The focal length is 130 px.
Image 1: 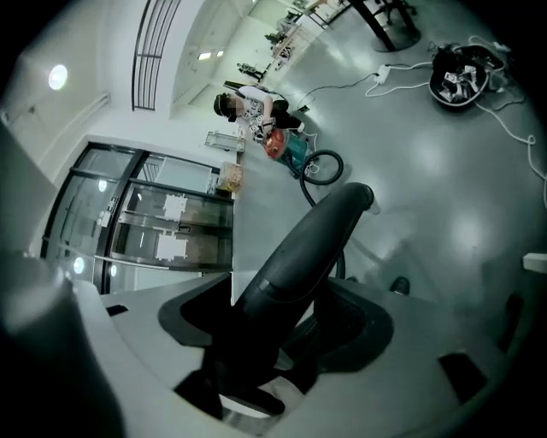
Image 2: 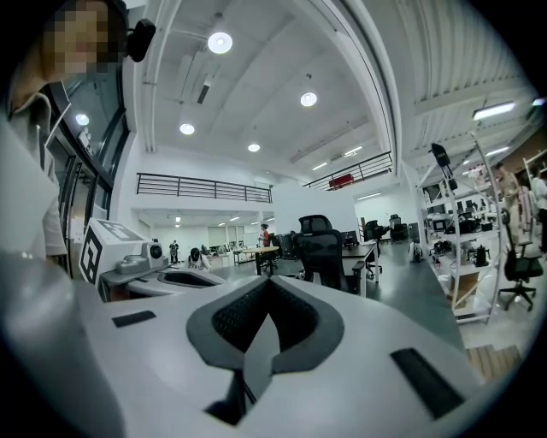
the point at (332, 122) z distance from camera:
5.2 m.
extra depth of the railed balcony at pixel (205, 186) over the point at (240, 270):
0.9 m.
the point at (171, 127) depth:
3.8 m.
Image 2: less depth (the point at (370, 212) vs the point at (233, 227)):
The point at (370, 212).
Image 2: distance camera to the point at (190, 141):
4.8 m.
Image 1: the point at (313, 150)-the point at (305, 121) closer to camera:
The point at (313, 150).
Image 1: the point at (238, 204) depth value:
3.0 m.
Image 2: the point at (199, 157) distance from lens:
5.2 m.
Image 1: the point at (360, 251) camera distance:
0.7 m.
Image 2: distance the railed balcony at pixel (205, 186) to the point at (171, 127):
2.8 m.
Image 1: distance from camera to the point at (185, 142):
2.8 m.
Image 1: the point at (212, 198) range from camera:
3.0 m.
